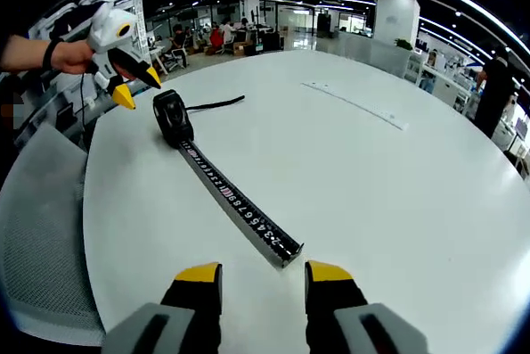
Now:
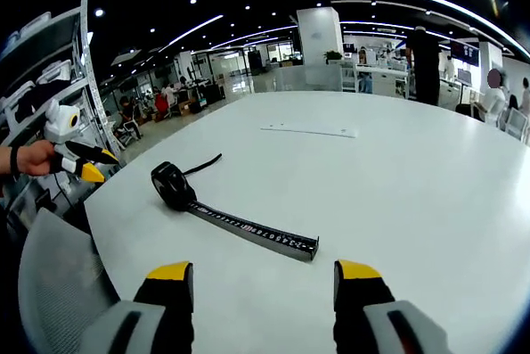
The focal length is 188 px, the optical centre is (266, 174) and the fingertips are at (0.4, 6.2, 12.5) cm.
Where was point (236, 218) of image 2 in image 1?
[221, 175]
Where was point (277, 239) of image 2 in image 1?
[253, 222]
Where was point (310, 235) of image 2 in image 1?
[294, 236]
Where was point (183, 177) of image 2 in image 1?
[184, 111]
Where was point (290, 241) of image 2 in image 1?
[268, 231]
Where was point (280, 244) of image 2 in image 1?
[252, 231]
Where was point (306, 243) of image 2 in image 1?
[285, 244]
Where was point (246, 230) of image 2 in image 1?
[223, 194]
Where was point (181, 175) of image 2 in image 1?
[181, 108]
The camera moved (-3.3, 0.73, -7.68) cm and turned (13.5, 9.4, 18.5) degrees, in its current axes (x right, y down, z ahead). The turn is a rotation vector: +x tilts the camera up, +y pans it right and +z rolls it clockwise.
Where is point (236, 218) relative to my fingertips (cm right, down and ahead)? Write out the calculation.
In image 1: (221, 175)
Lens distortion: small
With the camera's turn undone = (221, 175) rotated by (-13.5, -9.4, -18.5) degrees = (195, 242)
Shift in x = 195 - 236 = -41 px
Pixels from centre = 195 - 266 = -71 px
Depth = (focal length * move right - pixels from centre * move ahead) / shift = (188 * (-3.3) - (-71) * (-7.68)) / (-41) = (-620.4 - 545.28) / (-41) = -1165.68 / (-41) = 28.4 cm
Right of the camera ~ -4.6 cm
Down from the camera ~ 6.9 cm
From the fingertips = (right, down, depth) - fingertips = (-4.6, 6.9, 28.4) - (0.4, 6.2, 12.5) = (-5.0, 0.7, 15.9) cm
Between the fingers? no
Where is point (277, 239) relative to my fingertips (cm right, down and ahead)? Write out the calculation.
In image 1: (253, 222)
Lens distortion: small
With the camera's turn undone = (253, 222) rotated by (-13.5, -9.4, -18.5) degrees = (245, 281)
Shift in y = 281 - 239 = 42 px
Pixels from centre = 281 - 174 = 107 px
Depth = (focal length * move down - pixels from centre * move ahead) / shift = (188 * 0.73 - 107 * (-7.68)) / 42 = (137.24 - (-821.76)) / 42 = 959 / 42 = 22.8 cm
Right of the camera ~ 1.4 cm
Down from the camera ~ 8.2 cm
From the fingertips = (right, down, depth) - fingertips = (1.4, 8.2, 22.8) - (0.4, 6.2, 12.5) = (1.0, 2.0, 10.3) cm
Between the fingers? no
